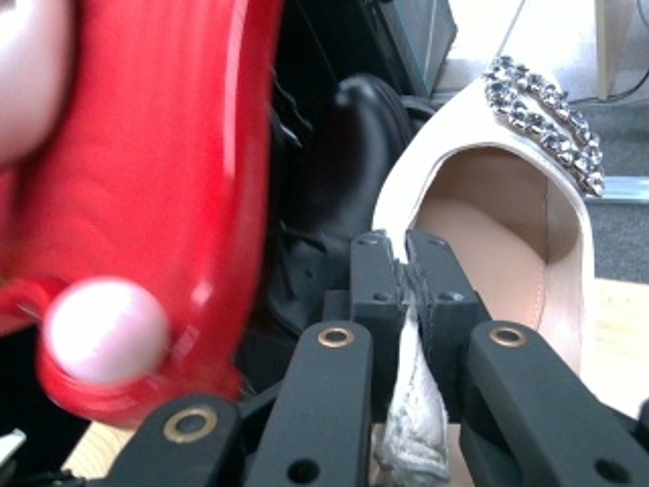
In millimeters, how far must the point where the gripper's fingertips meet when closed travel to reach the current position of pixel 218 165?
77

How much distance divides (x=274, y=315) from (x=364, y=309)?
18.7 centimetres

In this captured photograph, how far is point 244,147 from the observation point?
0.507 feet

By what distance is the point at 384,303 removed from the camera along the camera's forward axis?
0.265 ft

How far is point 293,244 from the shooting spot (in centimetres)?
27.6

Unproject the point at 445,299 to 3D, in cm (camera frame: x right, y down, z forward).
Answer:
(2.3, 1.0, 8.1)

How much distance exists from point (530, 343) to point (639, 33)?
5.513 ft

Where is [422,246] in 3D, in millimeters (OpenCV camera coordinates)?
(24, 1, 106)

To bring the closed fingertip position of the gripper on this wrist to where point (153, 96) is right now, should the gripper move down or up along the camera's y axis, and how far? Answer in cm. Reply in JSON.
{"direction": "up", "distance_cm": 7.2}

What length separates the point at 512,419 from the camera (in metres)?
0.06

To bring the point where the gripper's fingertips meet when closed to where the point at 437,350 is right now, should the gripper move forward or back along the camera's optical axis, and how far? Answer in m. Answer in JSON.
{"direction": "back", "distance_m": 0.030}

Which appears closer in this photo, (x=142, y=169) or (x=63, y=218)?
(x=142, y=169)

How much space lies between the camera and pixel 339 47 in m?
1.44

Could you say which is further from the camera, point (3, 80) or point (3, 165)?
point (3, 165)

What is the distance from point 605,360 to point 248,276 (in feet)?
1.16

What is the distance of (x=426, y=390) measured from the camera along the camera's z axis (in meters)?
0.08

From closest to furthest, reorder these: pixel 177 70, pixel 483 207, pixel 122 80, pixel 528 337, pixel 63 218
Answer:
pixel 528 337 → pixel 483 207 → pixel 177 70 → pixel 122 80 → pixel 63 218

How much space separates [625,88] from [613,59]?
10.0cm

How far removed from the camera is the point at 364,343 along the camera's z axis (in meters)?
0.07

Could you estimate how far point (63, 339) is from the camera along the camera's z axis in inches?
5.13

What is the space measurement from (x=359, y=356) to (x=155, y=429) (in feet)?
0.10

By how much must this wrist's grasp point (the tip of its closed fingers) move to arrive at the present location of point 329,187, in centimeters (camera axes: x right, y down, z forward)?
(-1.4, -4.4, 18.9)

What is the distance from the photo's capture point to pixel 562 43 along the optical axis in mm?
1613

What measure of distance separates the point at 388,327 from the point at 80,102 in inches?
9.36

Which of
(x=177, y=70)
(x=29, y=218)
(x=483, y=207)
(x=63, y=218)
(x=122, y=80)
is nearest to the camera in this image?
(x=483, y=207)

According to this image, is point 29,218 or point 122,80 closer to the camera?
point 122,80

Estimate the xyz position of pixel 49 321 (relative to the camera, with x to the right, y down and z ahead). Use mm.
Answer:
(-79, 23, 134)
